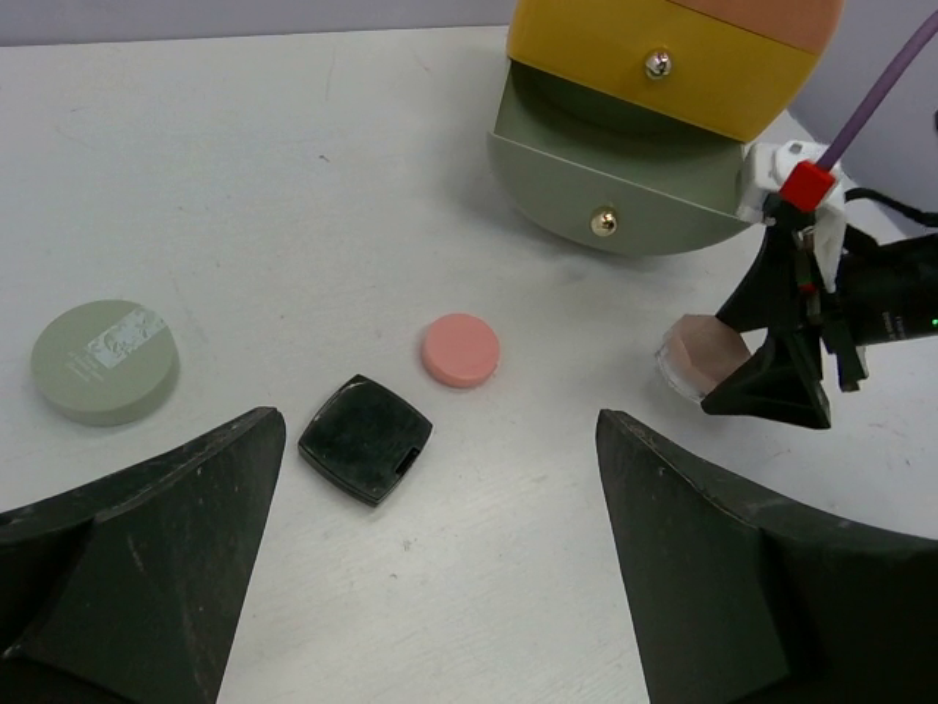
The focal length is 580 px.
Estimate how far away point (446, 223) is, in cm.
48.9
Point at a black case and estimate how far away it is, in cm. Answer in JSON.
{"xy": [364, 437], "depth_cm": 35.9}
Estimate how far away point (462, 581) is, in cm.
35.0
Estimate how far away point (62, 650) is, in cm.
7.0
